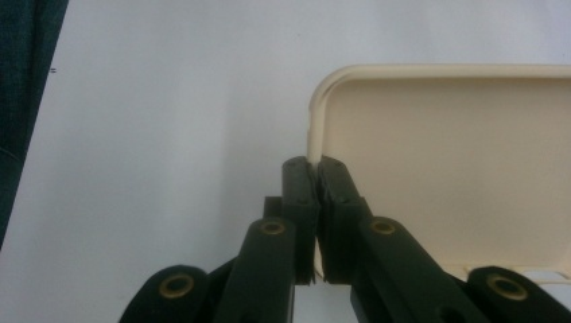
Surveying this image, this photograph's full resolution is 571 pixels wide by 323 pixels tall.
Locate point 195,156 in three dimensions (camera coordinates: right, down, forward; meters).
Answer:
(-0.051, -0.003, 0.169)

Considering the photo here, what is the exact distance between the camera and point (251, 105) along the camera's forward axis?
18.4cm

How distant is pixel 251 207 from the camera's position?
16.7cm

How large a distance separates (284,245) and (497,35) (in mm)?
289

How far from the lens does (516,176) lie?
0.093 meters

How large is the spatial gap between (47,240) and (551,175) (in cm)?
21.1

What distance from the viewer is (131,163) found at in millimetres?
161

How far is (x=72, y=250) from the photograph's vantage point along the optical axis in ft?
0.474

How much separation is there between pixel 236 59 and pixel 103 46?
79 millimetres

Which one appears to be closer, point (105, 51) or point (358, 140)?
point (358, 140)

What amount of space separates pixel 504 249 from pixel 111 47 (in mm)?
220

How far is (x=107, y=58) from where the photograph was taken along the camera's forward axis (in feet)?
0.565

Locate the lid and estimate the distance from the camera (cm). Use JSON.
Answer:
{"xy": [451, 155], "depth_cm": 9.2}

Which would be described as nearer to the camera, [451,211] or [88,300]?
[451,211]

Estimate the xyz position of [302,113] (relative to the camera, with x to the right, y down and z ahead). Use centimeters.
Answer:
(1.1, -3.1, 19.0)

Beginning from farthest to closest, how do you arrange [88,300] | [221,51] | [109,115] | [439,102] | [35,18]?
1. [35,18]
2. [221,51]
3. [109,115]
4. [88,300]
5. [439,102]

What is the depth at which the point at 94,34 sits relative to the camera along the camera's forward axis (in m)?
0.174

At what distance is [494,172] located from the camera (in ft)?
0.306
